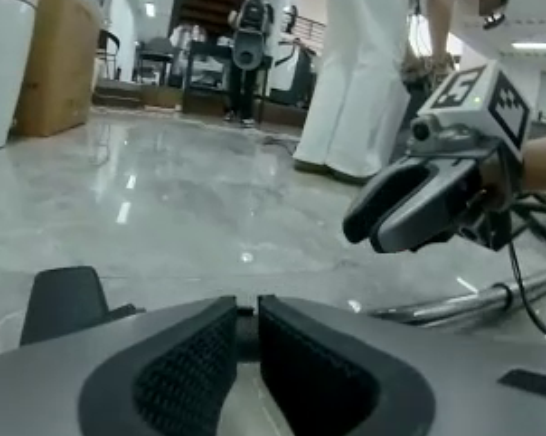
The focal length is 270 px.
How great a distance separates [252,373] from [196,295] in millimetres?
111

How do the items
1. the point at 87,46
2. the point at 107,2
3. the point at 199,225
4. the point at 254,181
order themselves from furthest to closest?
the point at 107,2 > the point at 87,46 > the point at 254,181 > the point at 199,225

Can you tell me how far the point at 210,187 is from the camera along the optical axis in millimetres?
660

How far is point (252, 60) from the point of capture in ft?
8.382

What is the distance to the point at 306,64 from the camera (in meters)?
4.041

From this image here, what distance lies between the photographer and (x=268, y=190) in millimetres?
708

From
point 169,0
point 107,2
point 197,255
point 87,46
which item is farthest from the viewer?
point 169,0

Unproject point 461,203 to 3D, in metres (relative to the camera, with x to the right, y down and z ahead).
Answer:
(0.142, -0.006, 0.187)

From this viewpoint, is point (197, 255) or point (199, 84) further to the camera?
point (199, 84)

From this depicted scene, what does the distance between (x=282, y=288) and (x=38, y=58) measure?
1.099m

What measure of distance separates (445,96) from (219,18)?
16.314 feet

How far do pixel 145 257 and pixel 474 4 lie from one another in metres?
6.382

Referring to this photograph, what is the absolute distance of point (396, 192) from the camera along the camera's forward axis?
0.251 m

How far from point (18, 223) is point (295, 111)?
3.932 m

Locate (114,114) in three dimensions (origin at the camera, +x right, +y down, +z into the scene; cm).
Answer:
(-123.4, -76.8, 181.7)

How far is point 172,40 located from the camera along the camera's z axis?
11.773 ft

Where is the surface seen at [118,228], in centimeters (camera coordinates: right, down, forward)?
(-23.5, 2.3, 38.7)

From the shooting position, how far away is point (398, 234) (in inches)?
7.40

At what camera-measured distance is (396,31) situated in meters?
0.742

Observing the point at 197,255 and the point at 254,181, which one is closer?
the point at 197,255

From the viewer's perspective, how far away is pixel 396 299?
0.354m

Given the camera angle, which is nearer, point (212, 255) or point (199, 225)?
point (212, 255)

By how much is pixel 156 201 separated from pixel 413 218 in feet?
1.513
